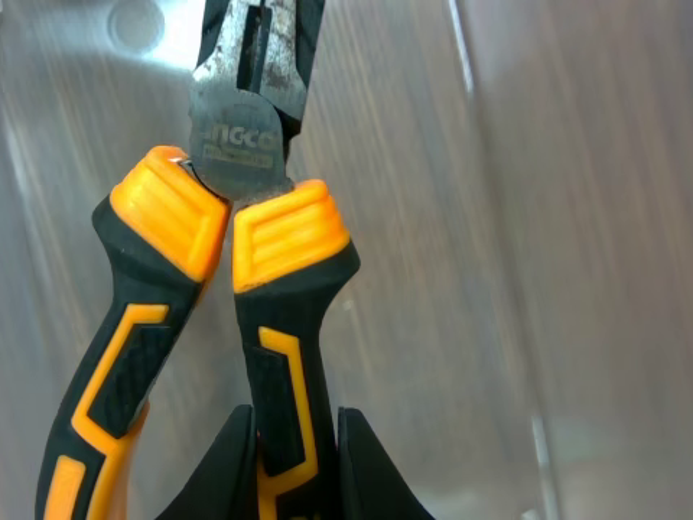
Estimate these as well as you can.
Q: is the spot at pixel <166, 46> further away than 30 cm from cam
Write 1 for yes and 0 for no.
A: 0
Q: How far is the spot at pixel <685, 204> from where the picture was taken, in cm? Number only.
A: 19.1
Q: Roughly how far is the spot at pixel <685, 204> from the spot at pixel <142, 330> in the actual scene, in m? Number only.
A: 0.203
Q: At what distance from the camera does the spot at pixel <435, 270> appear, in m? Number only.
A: 0.175
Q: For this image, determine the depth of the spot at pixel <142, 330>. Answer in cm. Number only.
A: 7.2
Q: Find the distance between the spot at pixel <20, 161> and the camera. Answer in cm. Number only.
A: 14.9
